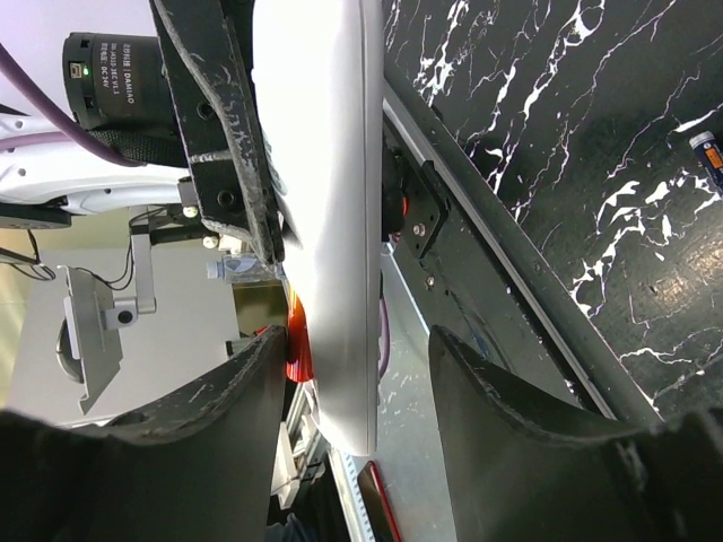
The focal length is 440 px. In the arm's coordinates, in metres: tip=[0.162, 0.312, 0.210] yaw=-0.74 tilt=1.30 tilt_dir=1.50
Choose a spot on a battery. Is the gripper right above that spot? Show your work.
Battery: pixel (704, 143)
Spot straight below the gripper: (708, 307)
Gap right in the picture ~ 0.003 m
Gap up in the picture ~ 0.083 m
Picture right, in the arm's axes = (cos(yaw), sin(yaw)) = (cos(-0.74), sin(-0.74)) = (0.738, -0.674)
Picture up, in the arm's axes = (-sin(yaw), cos(yaw)) = (0.674, 0.738)
Move = gap right * picture right + gap up * picture up = 0.003 * (0.738, -0.674) + 0.083 * (0.674, 0.738) = (0.058, 0.059) m
Goal = tip + move = (0.162, 0.312) + (0.058, 0.059) = (0.220, 0.371) m
Length of the move = sqrt(0.058**2 + 0.059**2) = 0.083 m
Lined up (within 0.02 m)? 0.083 >= 0.02, so no
